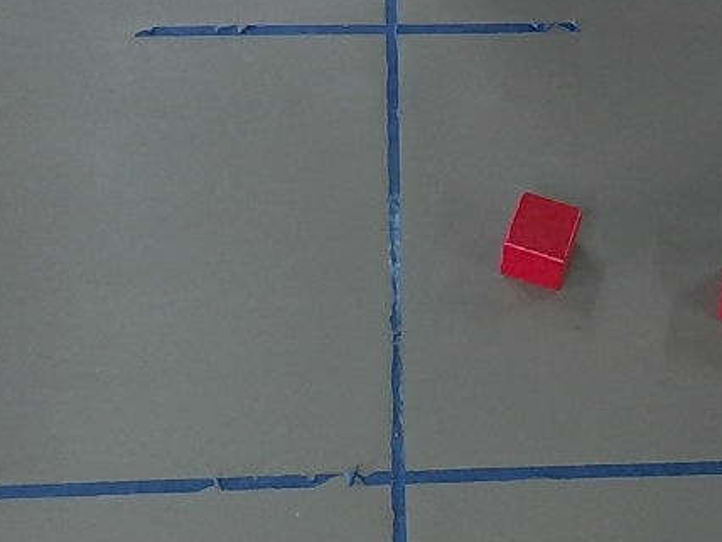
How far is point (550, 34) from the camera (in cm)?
100.6
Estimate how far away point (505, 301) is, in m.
0.894
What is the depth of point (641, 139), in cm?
96.4
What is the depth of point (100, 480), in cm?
82.4
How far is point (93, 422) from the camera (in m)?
0.845
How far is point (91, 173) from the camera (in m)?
0.927
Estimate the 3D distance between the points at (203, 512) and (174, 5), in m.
0.451
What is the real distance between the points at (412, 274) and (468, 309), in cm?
5.3
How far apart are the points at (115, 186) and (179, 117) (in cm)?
8.0
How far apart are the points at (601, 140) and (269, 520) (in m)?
0.408
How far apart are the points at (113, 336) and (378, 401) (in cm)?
20.6
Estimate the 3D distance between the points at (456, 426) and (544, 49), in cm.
35.2
